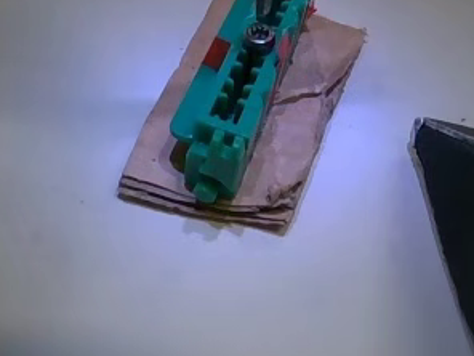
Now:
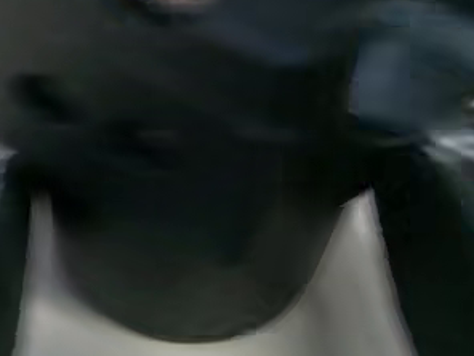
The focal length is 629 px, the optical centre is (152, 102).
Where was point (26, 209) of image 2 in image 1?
on the gripper
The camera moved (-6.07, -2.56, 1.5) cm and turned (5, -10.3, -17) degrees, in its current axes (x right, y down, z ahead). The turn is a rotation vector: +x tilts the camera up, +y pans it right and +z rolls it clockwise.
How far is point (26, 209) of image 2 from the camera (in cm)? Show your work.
Match in image 1: it moves with the camera, so can't triangulate
Depth by eye ≈ 7.7 cm
